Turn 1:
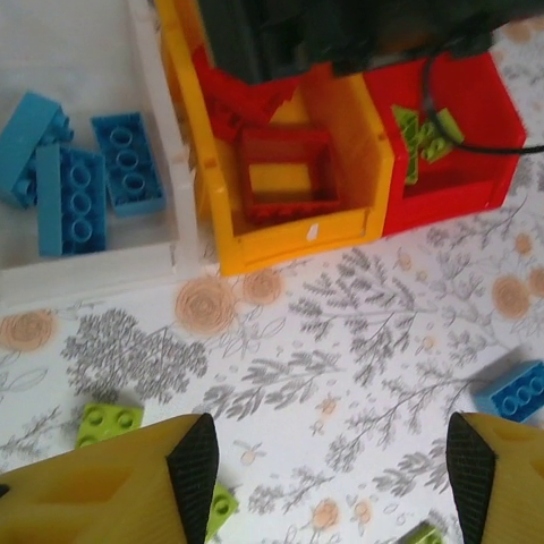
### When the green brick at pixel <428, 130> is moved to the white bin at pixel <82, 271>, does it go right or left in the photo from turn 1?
left

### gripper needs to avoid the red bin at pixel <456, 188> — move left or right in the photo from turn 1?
left

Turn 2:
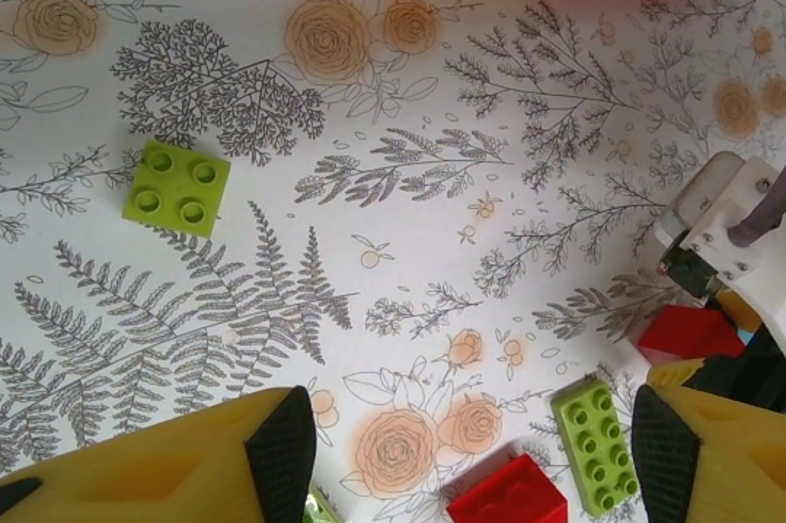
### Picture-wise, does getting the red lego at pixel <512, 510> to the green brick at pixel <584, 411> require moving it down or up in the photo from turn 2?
up

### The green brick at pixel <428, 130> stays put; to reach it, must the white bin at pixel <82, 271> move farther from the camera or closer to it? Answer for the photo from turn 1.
farther

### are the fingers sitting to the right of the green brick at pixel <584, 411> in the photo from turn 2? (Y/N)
N

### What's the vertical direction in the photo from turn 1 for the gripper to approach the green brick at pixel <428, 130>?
up

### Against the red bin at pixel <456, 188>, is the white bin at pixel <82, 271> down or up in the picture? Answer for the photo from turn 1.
down

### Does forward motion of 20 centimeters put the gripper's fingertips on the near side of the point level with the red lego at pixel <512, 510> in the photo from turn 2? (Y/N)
N

